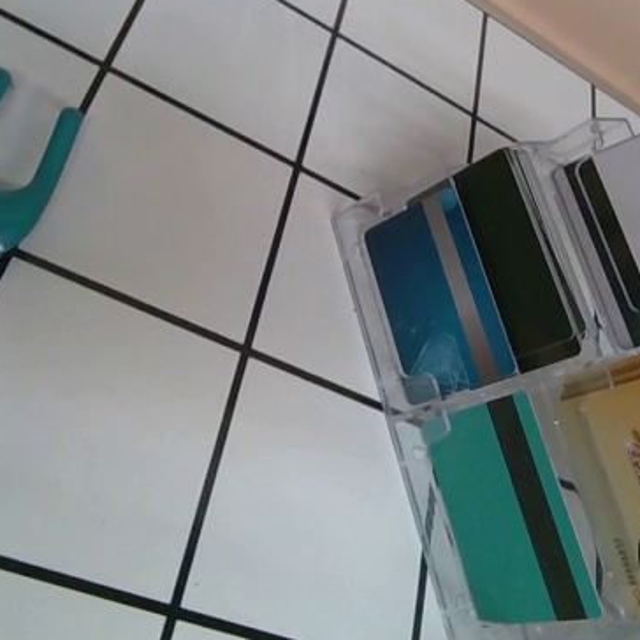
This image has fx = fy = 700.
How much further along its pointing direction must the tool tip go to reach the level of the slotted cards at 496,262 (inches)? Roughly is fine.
about 8 inches
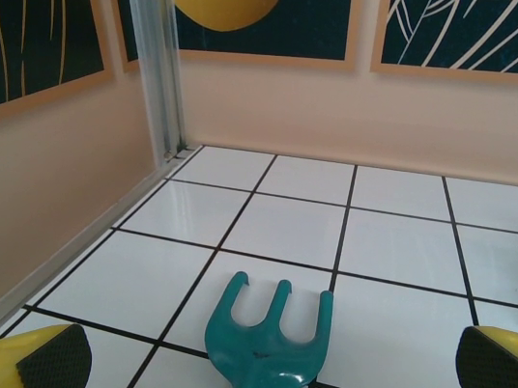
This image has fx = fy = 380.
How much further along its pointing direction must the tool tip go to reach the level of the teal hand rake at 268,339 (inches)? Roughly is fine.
about 4 inches
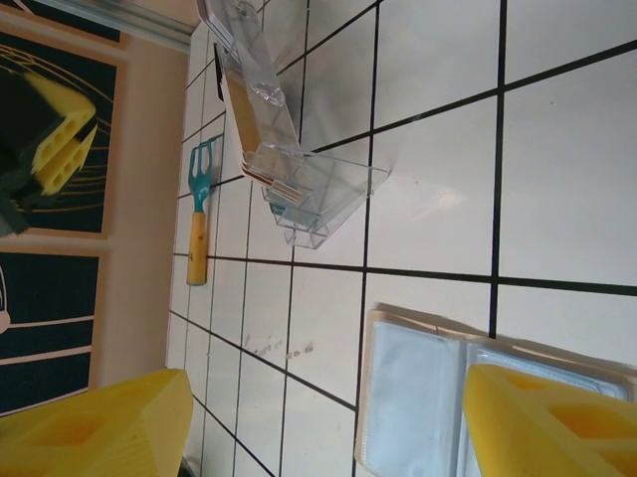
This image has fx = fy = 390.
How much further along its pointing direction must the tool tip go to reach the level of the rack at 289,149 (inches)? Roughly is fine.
about 8 inches
